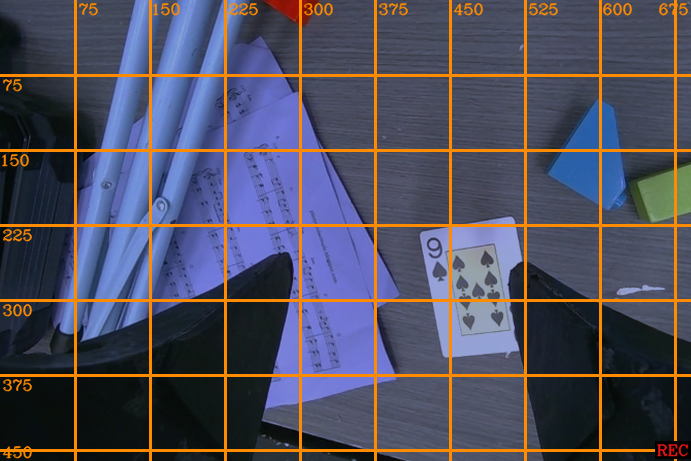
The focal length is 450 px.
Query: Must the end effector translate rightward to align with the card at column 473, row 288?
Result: Yes
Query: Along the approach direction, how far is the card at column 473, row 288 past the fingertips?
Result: 6.8 cm
